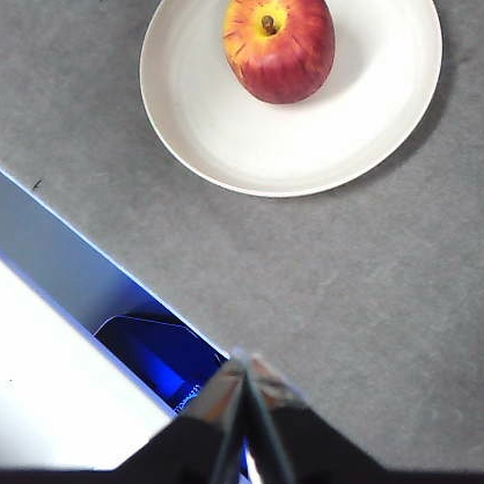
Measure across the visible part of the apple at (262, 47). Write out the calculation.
True span ≈ 6.7 cm
Edge pixels: (224, 47), (334, 47)
Span in the image = 334 - 224 = 110 px
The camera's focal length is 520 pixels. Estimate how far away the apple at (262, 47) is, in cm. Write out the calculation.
Distance from the camera = focal length * true span / span in the image = 520 * 6.7 / 110 = 31.7 cm
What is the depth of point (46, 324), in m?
0.358
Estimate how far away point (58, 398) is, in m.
0.346
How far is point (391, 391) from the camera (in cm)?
31.4
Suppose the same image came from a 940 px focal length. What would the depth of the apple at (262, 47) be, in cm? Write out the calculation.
Distance from the camera = focal length * true span / span in the image = 940 * 6.7 / 110 = 57.3 cm
